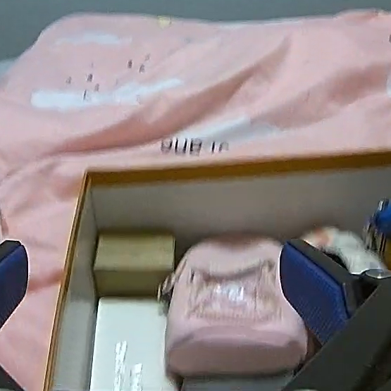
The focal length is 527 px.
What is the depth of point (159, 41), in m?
1.062
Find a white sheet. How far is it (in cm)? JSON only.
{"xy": [127, 348], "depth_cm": 33.9}
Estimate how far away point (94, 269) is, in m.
0.376
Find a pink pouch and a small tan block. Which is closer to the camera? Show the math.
Pink pouch: at (233, 313), depth ≈ 32.4 cm
Small tan block: at (135, 256), depth ≈ 38.2 cm
Compare the depths: 32.4 < 38.2
Closer to the camera: pink pouch
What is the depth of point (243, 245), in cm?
39.7
